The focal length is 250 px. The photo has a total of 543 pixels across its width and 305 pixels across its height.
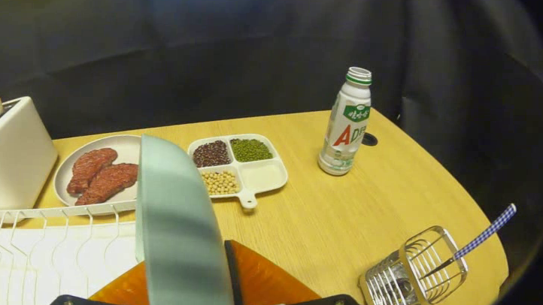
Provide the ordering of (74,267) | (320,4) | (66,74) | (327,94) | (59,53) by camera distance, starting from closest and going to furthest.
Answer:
(74,267)
(59,53)
(66,74)
(320,4)
(327,94)

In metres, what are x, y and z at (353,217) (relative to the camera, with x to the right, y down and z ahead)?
(0.131, 0.111, 0.353)

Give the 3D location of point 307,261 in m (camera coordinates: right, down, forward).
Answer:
(0.054, 0.156, 0.283)

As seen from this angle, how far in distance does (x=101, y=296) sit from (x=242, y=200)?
0.274 meters

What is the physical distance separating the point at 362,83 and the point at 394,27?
0.613m

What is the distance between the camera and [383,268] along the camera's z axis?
0.222 meters

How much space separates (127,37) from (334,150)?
0.513m

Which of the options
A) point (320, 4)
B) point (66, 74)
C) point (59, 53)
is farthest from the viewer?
point (320, 4)

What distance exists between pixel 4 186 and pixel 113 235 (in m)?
0.189

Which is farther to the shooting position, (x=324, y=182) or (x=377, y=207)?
(x=324, y=182)

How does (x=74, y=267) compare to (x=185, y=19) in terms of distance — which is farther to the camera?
(x=185, y=19)

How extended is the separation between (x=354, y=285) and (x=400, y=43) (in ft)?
2.856

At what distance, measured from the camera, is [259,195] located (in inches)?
14.79

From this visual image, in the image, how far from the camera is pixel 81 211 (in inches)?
8.37

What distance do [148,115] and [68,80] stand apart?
0.780ft

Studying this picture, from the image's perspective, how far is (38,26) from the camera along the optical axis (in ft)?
0.960

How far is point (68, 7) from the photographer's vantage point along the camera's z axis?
1.015 ft

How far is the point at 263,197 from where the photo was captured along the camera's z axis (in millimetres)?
374

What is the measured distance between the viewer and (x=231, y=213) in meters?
0.339

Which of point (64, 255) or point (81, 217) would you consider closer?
point (64, 255)

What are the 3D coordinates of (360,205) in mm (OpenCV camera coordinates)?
(149, 96, 376)

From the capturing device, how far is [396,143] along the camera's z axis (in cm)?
55.6

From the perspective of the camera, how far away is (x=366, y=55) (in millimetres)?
709
